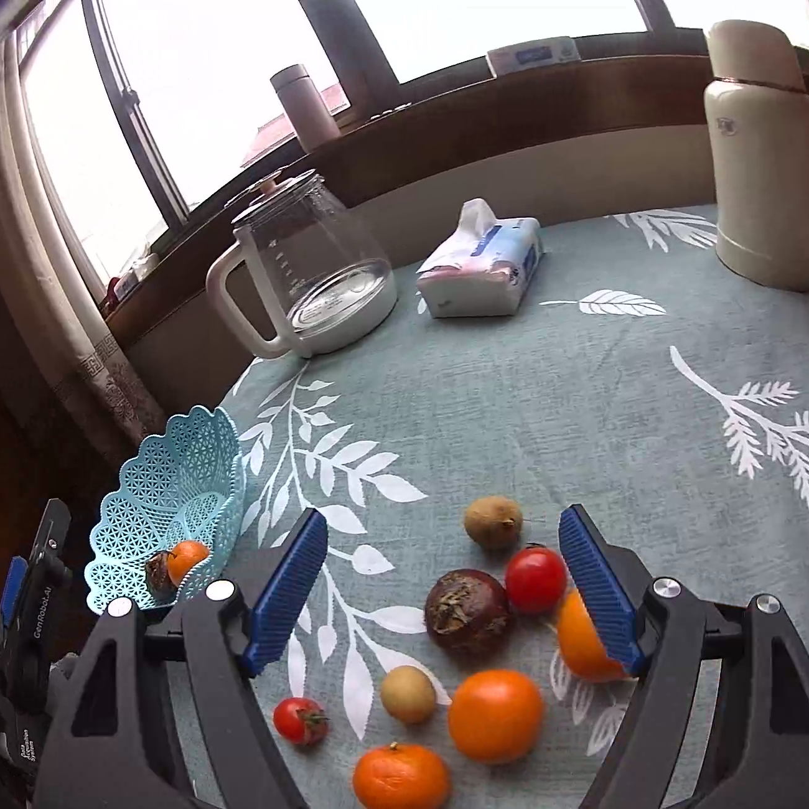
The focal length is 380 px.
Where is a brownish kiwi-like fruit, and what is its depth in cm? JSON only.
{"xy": [493, 521], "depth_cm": 17.8}
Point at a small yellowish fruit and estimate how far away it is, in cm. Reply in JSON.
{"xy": [407, 689], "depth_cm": 13.1}
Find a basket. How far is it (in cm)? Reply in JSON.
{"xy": [182, 487], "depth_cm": 30.9}
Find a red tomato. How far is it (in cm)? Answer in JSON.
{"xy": [534, 574], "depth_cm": 15.0}
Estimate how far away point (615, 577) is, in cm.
7.9
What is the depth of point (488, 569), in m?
0.182
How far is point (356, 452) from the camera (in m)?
0.278
